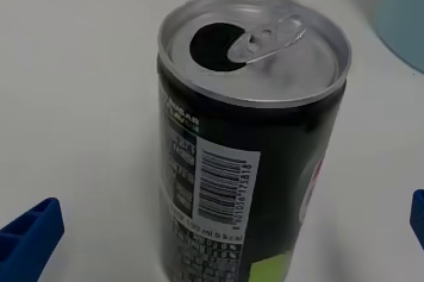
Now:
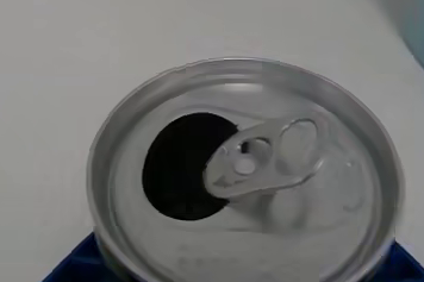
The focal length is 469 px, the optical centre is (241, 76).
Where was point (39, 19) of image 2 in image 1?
[60, 6]
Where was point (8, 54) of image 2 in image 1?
[37, 33]
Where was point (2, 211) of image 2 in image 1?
[53, 147]
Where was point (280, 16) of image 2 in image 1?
hidden
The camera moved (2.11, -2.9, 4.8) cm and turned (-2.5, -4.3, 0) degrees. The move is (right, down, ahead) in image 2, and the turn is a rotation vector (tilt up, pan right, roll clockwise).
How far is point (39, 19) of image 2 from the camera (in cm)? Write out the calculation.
Match in image 1: (60, 6)
Lens distortion: small
Corrected for the turn = (60, 6) rotated by (2.5, 4.3, 0) degrees = (98, -13)
Parallax in x = 98 - 39 = 59 px
Pixels from centre = 98 - 241 = -143 px
Depth = (focal length · move right - pixels from centre · move ahead) / parallax = (469 · 2.11 - (-143) · 4.8) / 59 = (989.59 - (-686.4)) / 59 = 1675.99 / 59 = 28.4 cm
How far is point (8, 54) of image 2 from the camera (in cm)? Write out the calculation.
Match in image 1: (37, 33)
Lens distortion: small
Corrected for the turn = (37, 33) rotated by (2.5, 4.3, 0) degrees = (77, 14)
Parallax in x = 77 - 8 = 69 px
Pixels from centre = 77 - 241 = -164 px
Depth = (focal length · move right - pixels from centre · move ahead) / parallax = (469 · 2.11 - (-164) · 4.8) / 69 = (989.59 - (-787.2)) / 69 = 1776.79 / 69 = 25.8 cm
